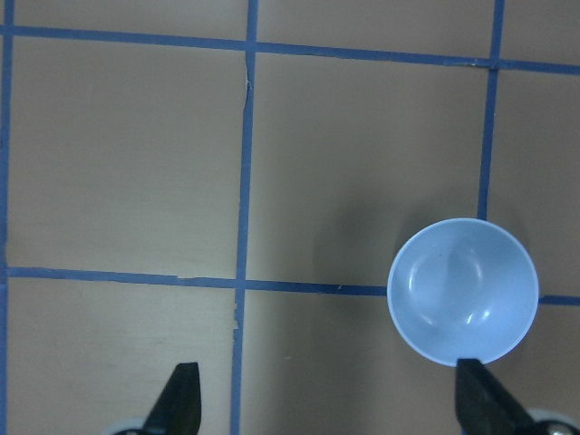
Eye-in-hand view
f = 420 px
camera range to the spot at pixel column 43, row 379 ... 43 centimeters
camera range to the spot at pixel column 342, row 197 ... 43 centimeters
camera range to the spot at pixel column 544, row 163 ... 43 centimeters
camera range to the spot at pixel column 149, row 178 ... 42 centimeters
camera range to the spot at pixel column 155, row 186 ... 42 centimeters
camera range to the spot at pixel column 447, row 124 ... 42 centimeters
